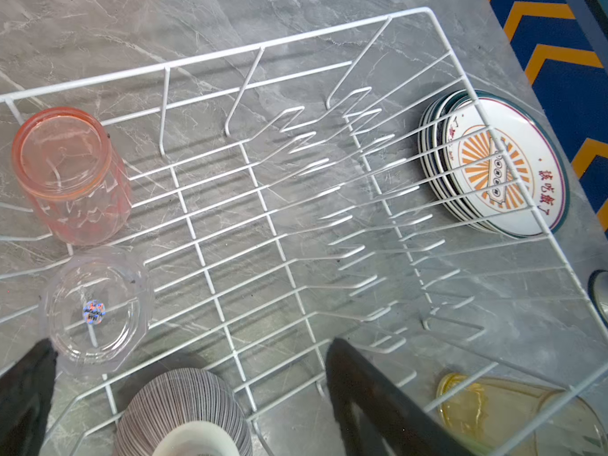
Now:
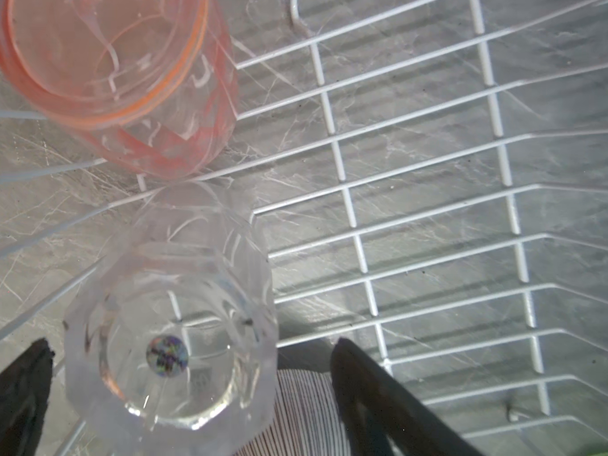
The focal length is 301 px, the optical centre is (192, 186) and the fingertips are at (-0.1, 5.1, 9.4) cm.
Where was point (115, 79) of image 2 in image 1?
[62, 182]
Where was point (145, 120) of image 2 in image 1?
[80, 202]
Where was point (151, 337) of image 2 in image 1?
[84, 303]
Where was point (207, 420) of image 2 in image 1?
[116, 348]
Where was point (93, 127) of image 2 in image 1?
[55, 200]
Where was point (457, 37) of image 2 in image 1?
[242, 164]
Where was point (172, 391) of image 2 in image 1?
[96, 333]
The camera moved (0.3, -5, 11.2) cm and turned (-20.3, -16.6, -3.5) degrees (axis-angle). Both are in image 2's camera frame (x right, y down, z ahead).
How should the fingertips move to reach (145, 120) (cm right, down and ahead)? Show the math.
In image 1: (80, 202)
Lens distortion: small, but non-square pixels can throw off triangulation
Estimated depth ≈ 8.7 cm
Right of the camera = (x − centre x) × depth / focal length = (145 − 192) × 8.7 / 301 = -1.4 cm
Down from the camera = (y − centre y) × depth / focal length = (120 − 186) × 8.7 / 301 = -1.9 cm
From the fingertips = (right, down, depth) − fingertips = (-1.4, -1.9, 8.7) − (-0.1, 5.1, 9.4) = (-1.3, -7.0, -0.7) cm
Would the fingertips close on that exact spot? no
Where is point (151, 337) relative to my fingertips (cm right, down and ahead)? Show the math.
In image 1: (84, 303)
Lens distortion: small
Without the rotation = (84, 303) rotated by (20.3, 16.6, 3.5) degrees = (177, 184)
Disparity in y = 184 − 337 = -153 px
Pixels from centre = 184 − 186 = -2 px
Depth = (focal length × move down − pixels from centre × move ahead) / disparity = (301 × (-5) − (-2) × 11.2) / (-153) = (-1505 − (-22.4)) / (-153) = -1482.6 / (-153) = 9.7 cm
Right of the camera ≈ -1.3 cm
Down from the camera ≈ 4.5 cm
From the fingertips = (right, down, depth) − fingertips = (-1.3, 4.5, 9.7) − (-0.1, 5.1, 9.4) = (-1.2, -0.6, 0.3) cm
Would the fingertips close on that exact spot? yes
